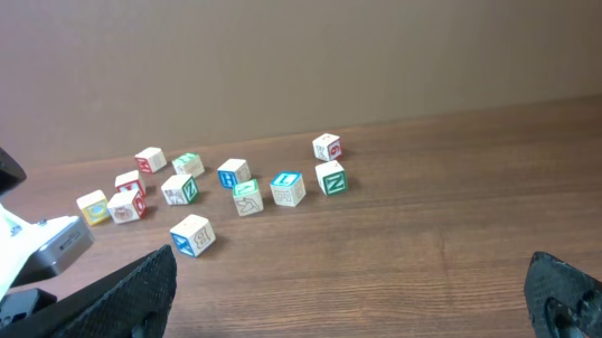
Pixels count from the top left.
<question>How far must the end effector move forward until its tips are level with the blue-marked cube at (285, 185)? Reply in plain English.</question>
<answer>The blue-marked cube at (285, 185) lies ahead of the gripper tips, along the gripper axis, by 0.300 m.</answer>
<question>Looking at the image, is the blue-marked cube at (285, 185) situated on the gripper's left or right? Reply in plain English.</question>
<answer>With the gripper as reference, the blue-marked cube at (285, 185) sits to the left.</answer>
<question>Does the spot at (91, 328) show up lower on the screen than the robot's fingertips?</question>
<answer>Yes.</answer>
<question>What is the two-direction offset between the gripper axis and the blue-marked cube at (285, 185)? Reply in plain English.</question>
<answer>The sideways and vertical offset from the gripper's axis to the blue-marked cube at (285, 185) is 0.081 m left and 0.165 m down.</answer>
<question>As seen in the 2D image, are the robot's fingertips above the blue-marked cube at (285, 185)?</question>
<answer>No.</answer>
